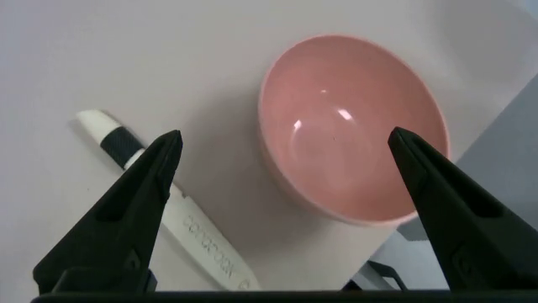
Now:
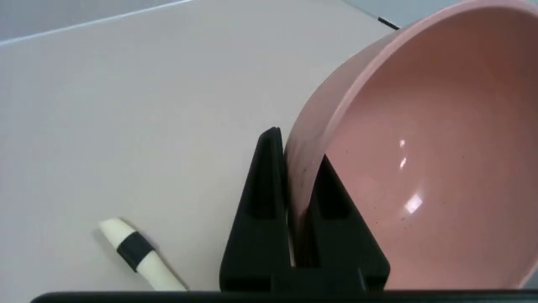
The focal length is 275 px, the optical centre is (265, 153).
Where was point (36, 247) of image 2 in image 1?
[1, 133]
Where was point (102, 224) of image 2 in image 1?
[80, 115]
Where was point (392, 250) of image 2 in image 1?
hidden
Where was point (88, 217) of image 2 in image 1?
[62, 105]
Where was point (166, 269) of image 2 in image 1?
hidden
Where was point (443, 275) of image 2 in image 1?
hidden
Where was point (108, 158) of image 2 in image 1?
[78, 36]
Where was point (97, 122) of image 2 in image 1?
out of view
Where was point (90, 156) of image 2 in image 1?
[55, 31]
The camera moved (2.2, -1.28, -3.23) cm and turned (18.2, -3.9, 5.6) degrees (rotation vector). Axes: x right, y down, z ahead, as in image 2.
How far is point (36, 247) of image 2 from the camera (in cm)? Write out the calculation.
Match in image 1: (1, 133)
Lens distortion: small
With the camera's turn undone = (1, 133) rotated by (-18.2, 3.9, -5.6) degrees = (28, 245)
Shift in x = 28 - 36 = -8 px, too small to triangulate
Depth by eye: about 26.2 cm
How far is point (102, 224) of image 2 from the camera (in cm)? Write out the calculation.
Match in image 1: (80, 115)
Lens distortion: small
With the camera's turn undone = (80, 115) rotated by (-18.2, 3.9, -5.6) degrees = (105, 220)
Shift in y = 220 - 224 = -4 px, too small to triangulate
Depth by eye: about 27.8 cm
